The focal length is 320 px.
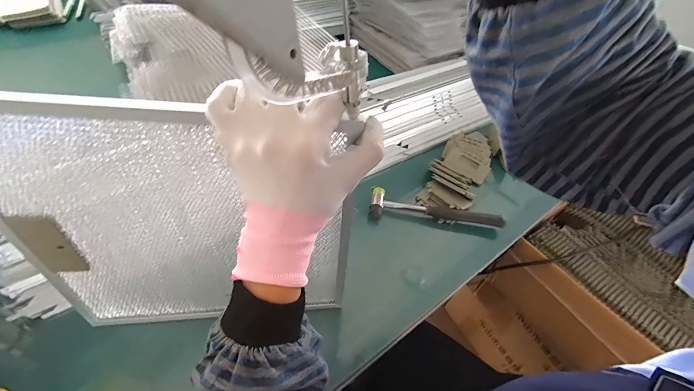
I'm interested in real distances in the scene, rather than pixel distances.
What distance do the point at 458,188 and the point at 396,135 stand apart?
0.176m

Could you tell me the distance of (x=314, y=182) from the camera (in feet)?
0.704

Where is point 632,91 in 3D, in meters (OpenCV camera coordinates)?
(0.185, -0.067, 0.209)

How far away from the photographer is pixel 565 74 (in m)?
0.199

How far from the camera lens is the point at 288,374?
8.84 inches

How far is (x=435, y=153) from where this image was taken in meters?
0.725

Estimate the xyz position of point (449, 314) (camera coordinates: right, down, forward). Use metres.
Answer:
(0.318, 0.370, 0.999)

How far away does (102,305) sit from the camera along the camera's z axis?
417 millimetres

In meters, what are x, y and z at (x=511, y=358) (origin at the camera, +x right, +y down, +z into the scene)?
(0.433, 0.429, 0.850)

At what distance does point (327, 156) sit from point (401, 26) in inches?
30.63

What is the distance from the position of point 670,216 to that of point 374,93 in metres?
0.581

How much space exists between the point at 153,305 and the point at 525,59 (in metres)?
0.491

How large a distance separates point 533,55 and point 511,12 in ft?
0.091

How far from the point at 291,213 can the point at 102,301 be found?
1.167 ft

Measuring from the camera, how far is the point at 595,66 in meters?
0.199

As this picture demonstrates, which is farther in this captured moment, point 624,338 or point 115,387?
point 115,387

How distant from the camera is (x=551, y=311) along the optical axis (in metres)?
0.606

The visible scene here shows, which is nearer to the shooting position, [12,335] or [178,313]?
[178,313]

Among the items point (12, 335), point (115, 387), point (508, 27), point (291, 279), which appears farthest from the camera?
point (115, 387)

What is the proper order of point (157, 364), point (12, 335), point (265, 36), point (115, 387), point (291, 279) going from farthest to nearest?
point (157, 364)
point (115, 387)
point (12, 335)
point (291, 279)
point (265, 36)

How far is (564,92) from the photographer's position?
206 millimetres

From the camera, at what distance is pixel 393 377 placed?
1.725ft

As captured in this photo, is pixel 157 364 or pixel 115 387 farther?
pixel 157 364
